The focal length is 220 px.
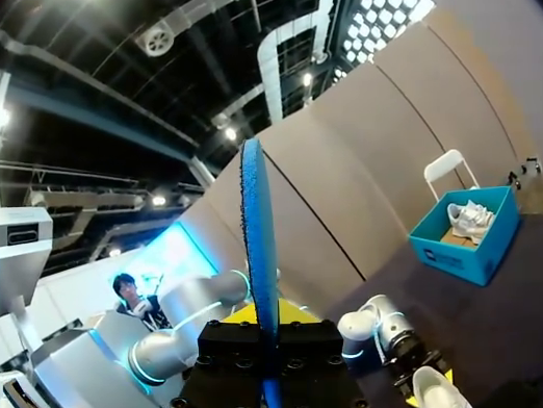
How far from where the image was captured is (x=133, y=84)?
3153mm

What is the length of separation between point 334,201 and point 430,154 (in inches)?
42.38

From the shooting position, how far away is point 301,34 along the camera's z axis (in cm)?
424.1

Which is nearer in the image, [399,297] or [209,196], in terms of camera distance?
[399,297]

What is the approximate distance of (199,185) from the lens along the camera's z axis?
248.10 inches

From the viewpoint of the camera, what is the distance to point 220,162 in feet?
21.032

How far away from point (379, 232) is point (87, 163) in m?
5.403

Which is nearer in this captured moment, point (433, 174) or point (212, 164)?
point (433, 174)

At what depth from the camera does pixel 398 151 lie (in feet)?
5.655

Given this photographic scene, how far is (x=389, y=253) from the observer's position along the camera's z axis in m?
1.758

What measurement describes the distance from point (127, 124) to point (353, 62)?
18.779 feet

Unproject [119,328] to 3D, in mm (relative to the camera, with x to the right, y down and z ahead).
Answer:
(-404, 317, 402)

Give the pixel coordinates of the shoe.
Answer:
[441,399]

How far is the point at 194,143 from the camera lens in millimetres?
6007

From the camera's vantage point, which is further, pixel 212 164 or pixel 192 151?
pixel 212 164

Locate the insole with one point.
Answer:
(255, 256)

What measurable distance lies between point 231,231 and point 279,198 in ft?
2.074

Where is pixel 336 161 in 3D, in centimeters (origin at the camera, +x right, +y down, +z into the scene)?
(56.0, -37.0, 181.8)

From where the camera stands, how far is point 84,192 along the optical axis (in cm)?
376.6
